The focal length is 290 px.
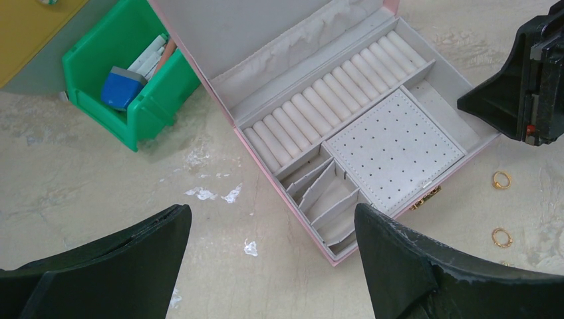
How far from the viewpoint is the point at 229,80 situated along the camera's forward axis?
27.0cm

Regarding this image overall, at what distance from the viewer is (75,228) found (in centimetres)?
36.0

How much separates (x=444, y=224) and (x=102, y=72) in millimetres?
477

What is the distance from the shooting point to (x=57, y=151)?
388 mm

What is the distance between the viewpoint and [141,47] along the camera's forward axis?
1.329 ft

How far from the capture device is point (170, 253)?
0.12m

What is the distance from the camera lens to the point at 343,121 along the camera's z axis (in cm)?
30.3

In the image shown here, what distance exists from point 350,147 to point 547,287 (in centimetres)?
25.4

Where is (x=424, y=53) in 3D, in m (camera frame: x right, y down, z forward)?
(0.154, -0.121, 0.315)

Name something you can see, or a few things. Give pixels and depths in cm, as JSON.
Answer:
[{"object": "shiny green plastic bin", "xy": [143, 110], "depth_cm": 32.2}, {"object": "table", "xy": [100, 179], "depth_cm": 37.5}]

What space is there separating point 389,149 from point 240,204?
18.8 centimetres

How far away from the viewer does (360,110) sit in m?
0.30

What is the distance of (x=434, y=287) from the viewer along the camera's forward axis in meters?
0.07

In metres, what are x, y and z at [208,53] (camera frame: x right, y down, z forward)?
(-0.065, -0.091, 0.238)

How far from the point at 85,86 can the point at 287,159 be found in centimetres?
28.7

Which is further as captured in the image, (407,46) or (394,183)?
(407,46)

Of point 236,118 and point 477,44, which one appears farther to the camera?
point 477,44

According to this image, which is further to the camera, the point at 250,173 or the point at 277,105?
the point at 250,173
